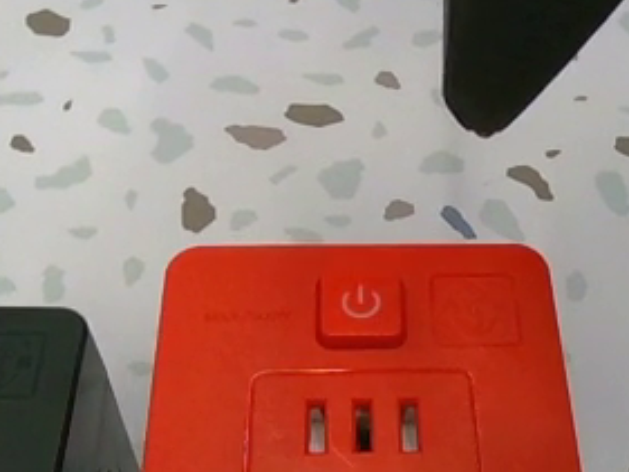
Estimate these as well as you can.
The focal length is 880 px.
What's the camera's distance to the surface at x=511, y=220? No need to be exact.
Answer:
I'd say 29cm.
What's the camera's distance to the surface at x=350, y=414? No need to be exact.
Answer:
I'd say 12cm.
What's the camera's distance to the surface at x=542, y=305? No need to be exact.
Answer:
I'd say 13cm.
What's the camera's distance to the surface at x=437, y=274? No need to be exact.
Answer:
I'd say 13cm.
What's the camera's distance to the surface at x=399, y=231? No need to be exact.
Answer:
I'd say 29cm.
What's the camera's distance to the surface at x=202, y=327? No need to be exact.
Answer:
I'd say 13cm.
